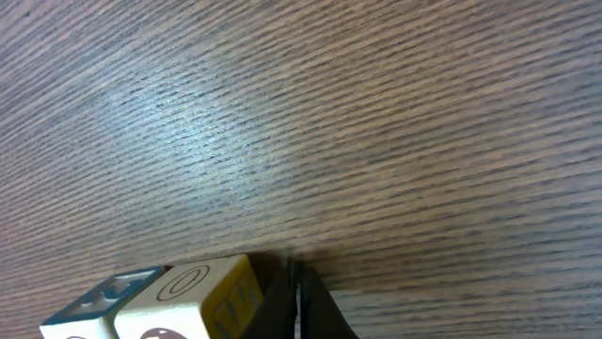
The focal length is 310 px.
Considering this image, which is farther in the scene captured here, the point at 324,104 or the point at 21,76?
the point at 21,76

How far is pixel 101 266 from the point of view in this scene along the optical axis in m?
0.124

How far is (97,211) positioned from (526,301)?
5.75 inches

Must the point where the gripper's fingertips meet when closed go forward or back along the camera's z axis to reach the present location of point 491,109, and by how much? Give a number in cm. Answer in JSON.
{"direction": "back", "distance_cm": 2.0}

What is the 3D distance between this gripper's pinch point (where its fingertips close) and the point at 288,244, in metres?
0.011

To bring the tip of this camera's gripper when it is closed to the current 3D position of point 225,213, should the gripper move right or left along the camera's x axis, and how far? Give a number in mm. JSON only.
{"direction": "left", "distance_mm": 24}

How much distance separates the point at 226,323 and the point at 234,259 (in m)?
0.022

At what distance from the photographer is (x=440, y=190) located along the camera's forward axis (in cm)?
8.2

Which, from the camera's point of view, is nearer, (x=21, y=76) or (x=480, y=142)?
(x=480, y=142)

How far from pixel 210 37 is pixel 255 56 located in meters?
0.015

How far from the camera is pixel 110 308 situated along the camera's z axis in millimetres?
92

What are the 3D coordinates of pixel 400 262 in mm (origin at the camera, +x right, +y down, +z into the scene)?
(30, 28, 90)

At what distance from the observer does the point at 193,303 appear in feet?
0.253

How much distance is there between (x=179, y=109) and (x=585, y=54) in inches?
4.20

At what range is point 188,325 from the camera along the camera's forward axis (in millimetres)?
77

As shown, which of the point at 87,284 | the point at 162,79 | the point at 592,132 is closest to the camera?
the point at 592,132

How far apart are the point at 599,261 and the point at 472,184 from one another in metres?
0.035

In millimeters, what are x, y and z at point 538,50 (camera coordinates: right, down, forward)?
(55, -27, 69)

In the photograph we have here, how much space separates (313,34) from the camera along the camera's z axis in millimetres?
82

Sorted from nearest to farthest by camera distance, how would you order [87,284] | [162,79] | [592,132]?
[592,132] < [162,79] < [87,284]

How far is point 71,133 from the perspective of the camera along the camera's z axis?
112 millimetres

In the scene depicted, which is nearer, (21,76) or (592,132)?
(592,132)

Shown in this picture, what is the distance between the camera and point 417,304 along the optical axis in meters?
0.091

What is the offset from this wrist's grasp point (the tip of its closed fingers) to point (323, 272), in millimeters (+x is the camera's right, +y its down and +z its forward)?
(8, -2, 3)

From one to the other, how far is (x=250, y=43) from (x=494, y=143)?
7.0cm

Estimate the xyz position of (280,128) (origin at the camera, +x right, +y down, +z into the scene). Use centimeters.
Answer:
(-0.5, -1.2, 9.0)

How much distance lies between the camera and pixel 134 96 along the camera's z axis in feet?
0.331
